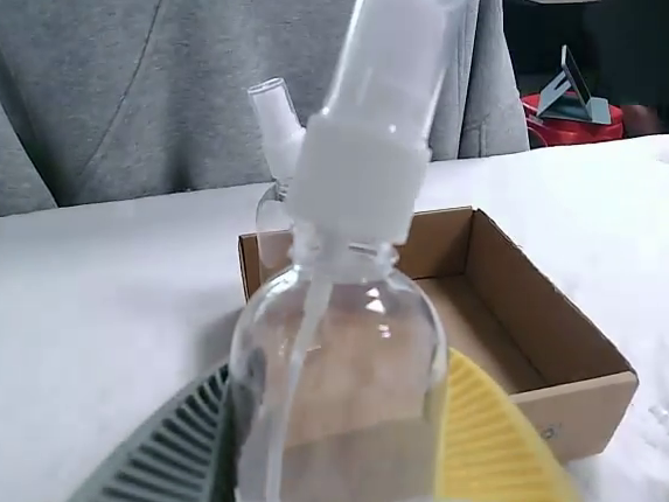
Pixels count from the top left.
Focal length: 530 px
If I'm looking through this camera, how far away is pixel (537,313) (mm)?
It's about 297 mm away.

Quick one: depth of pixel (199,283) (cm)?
I'd say 36.9 cm.

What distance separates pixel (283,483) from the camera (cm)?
Approximately 9.6 cm.

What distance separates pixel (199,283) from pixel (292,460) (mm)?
Roughly 289 mm.

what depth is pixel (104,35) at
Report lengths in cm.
39.1 cm, roughly.

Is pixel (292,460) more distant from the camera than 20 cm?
no

